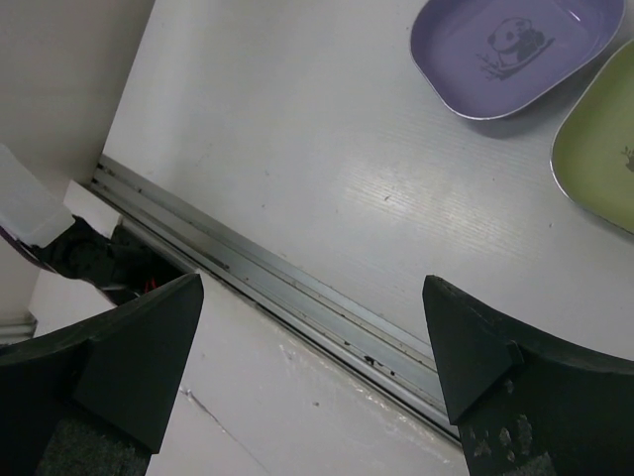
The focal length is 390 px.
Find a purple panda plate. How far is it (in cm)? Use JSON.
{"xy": [489, 55], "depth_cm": 35.0}
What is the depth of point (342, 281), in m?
0.404
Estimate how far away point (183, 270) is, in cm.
52.0
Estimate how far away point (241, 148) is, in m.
0.505
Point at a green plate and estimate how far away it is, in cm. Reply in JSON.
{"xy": [592, 148], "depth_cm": 29.7}
